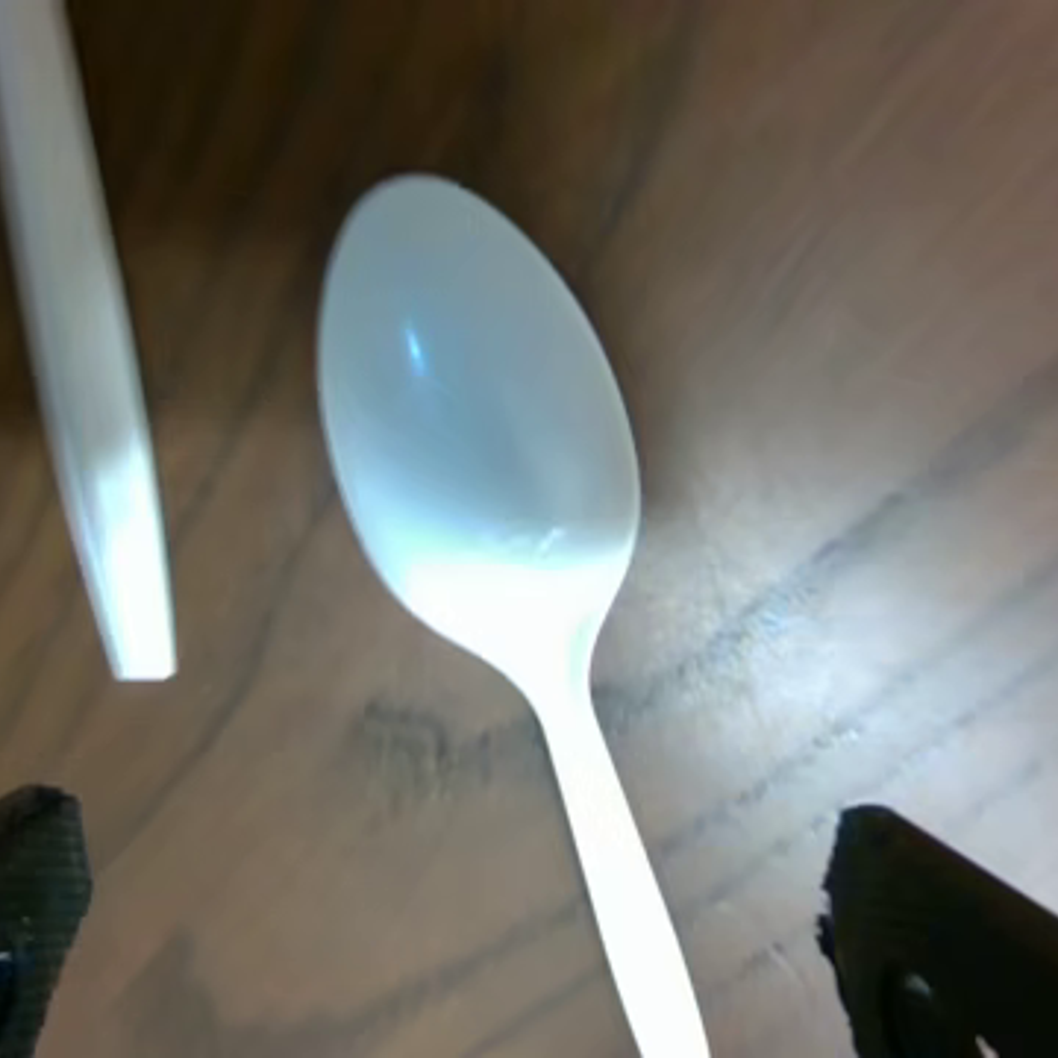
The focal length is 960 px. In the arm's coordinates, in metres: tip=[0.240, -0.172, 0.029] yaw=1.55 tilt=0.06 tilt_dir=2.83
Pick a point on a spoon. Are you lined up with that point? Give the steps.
Spoon: pixel (474, 421)
Going straight down, the gripper lands at: (445, 658)
Offset right in the image ≈ 0.003 m
Offset up in the image ≈ 0.036 m
Image right, in the arm's axes = (cos(yaw), sin(yaw)) = (cos(1.55), sin(1.55)) = (0.021, 1.000)
Image up, in the arm's axes = (-sin(yaw), cos(yaw)) = (-1.000, 0.021)
Move = offset right × image right + offset up × image up = 0.003 × (0.021, 1.000) + 0.036 × (-1.000, 0.021) = (-0.036, 0.004) m
Target = tip + move = (0.240, -0.172) + (-0.036, 0.004) = (0.204, -0.168) m
Length of the move = √((-0.036)² + 0.004²) = 0.036 m
Lined up (within 0.02 m)? 0.036 ≥ 0.02, so no
